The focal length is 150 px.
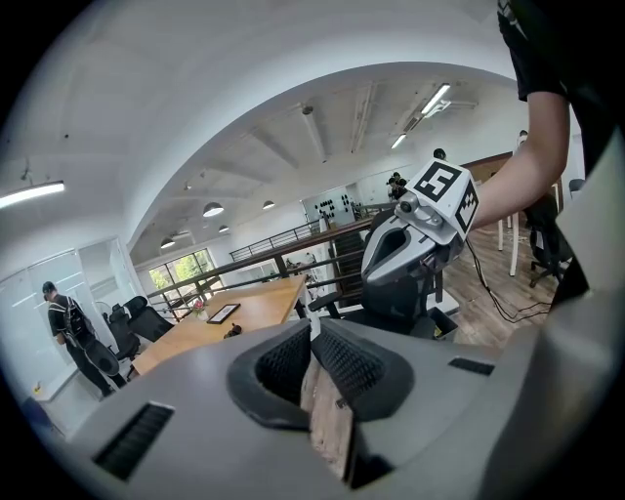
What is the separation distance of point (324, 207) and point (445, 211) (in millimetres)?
7015

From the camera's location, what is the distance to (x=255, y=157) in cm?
398.2

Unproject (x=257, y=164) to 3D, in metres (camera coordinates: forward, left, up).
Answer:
(4.419, 1.862, 2.861)

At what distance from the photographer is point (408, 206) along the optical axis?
18.2 centimetres

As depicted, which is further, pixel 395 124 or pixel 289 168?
pixel 289 168

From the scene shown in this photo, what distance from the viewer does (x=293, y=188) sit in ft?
19.54

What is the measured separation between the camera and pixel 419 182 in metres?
0.17

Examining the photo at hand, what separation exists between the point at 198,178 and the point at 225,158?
0.94 metres

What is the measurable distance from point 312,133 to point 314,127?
9.95 inches

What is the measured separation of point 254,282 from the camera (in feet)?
4.24

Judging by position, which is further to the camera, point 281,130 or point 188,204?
point 188,204

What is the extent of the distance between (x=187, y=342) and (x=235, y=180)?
536.4cm

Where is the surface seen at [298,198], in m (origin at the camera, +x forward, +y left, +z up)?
(6.098, 0.604, 2.156)

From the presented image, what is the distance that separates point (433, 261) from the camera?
15.9cm

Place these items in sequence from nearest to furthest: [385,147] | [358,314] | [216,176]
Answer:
[358,314]
[216,176]
[385,147]

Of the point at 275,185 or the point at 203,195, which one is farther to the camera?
the point at 275,185

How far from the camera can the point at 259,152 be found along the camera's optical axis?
3812mm

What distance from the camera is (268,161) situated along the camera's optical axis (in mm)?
4514

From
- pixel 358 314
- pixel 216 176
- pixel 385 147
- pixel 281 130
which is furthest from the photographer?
pixel 385 147

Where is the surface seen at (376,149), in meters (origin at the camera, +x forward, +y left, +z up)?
(5.031, -2.585, 4.016)

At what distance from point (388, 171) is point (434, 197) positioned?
266.06 inches

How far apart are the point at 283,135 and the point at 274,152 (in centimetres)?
65.8

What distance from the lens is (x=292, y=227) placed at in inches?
260.92
